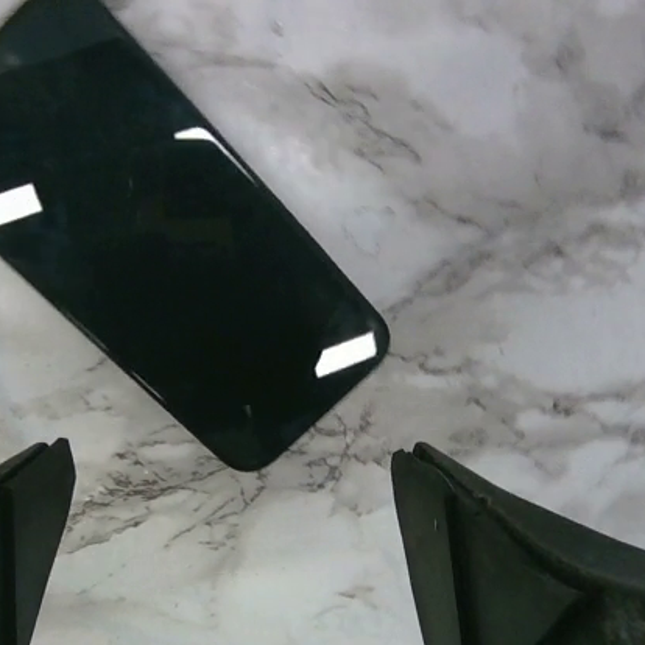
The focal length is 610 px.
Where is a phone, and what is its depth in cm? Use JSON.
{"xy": [61, 144], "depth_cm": 17.1}
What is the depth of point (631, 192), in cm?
20.4
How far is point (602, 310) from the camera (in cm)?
21.5
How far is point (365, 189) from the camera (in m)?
0.194
